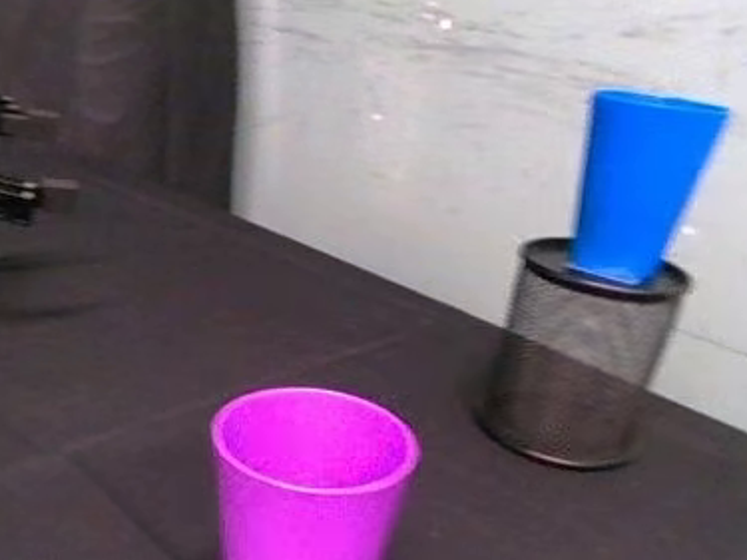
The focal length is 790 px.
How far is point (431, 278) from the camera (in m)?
0.952
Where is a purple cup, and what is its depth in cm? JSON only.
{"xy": [315, 463], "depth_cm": 28.5}
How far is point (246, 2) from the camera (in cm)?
107.3
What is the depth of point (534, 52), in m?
0.776
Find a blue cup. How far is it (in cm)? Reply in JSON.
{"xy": [648, 154], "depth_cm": 35.6}
